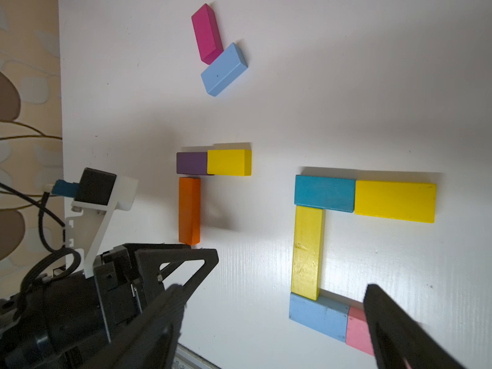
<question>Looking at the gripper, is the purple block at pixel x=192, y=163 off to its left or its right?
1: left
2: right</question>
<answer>1: left</answer>
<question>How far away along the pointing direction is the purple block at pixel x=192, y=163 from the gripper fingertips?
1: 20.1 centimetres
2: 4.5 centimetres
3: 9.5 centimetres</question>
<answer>1: 20.1 centimetres</answer>
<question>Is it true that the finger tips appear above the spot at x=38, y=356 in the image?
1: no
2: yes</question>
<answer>2: yes</answer>
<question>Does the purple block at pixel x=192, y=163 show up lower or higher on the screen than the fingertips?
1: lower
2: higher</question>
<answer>2: higher</answer>
